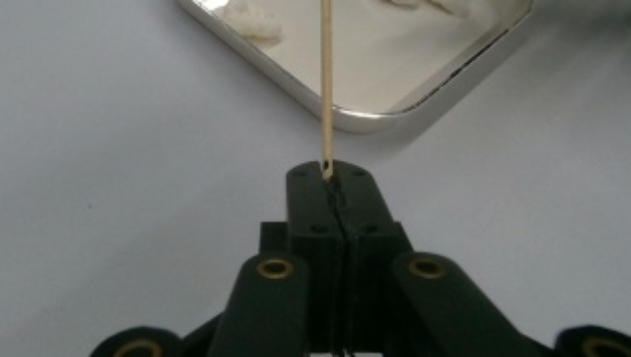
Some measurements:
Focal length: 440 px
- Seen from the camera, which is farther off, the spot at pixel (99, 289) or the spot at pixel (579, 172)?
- the spot at pixel (579, 172)
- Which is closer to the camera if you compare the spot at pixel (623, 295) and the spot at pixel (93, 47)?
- the spot at pixel (623, 295)
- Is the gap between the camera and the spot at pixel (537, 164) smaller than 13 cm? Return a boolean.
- false
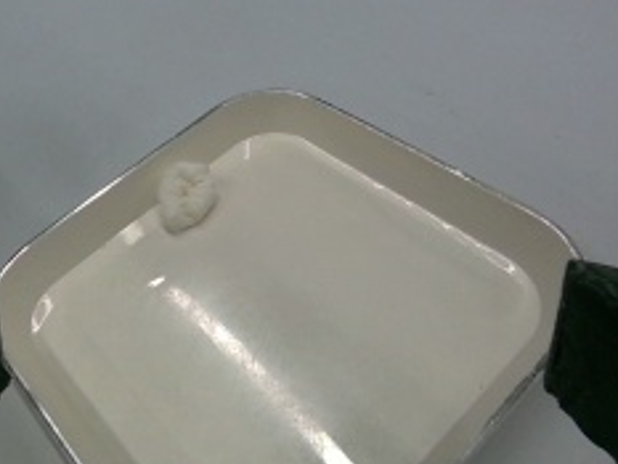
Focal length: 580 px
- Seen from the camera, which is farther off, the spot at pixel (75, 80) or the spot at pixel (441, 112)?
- the spot at pixel (75, 80)
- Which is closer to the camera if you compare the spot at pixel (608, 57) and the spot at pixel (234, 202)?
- the spot at pixel (234, 202)
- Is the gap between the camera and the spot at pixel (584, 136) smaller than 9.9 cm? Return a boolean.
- false
